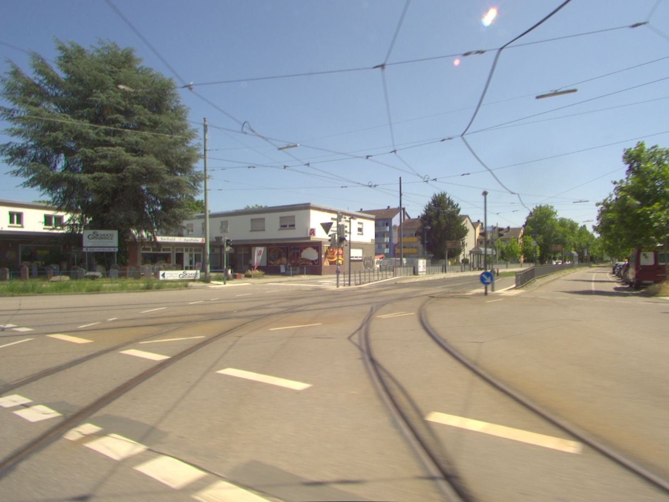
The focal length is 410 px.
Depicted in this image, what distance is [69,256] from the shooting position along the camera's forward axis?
35787 mm

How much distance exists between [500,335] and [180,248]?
44319 mm

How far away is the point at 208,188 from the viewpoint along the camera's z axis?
30654mm

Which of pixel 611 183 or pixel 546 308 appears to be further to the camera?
pixel 611 183

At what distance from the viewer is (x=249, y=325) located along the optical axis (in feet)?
32.3

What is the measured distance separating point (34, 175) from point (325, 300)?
2602 centimetres

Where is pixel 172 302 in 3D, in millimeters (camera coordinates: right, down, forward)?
(-6154, 1894, 15795)

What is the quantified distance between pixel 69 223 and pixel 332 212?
79.9ft

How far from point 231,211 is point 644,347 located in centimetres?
4397

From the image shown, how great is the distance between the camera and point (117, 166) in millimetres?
34225

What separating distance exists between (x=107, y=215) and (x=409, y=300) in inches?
1065

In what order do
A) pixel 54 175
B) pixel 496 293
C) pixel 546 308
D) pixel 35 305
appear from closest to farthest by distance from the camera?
pixel 546 308 → pixel 35 305 → pixel 496 293 → pixel 54 175

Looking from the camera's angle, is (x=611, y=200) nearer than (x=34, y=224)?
Yes

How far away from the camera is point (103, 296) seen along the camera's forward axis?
19254 millimetres

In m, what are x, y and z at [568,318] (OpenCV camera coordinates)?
(6.45, 1.77, 11.10)

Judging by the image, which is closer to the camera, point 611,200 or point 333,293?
point 333,293

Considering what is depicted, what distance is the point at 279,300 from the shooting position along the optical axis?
16.3m

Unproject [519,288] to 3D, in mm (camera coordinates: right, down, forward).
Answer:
(10170, 1953, 22132)

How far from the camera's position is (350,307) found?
1375cm

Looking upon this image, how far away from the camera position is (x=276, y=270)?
4623 centimetres

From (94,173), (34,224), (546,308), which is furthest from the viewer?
(34,224)

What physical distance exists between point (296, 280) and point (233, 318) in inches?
981

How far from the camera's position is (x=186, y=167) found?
36.4 m
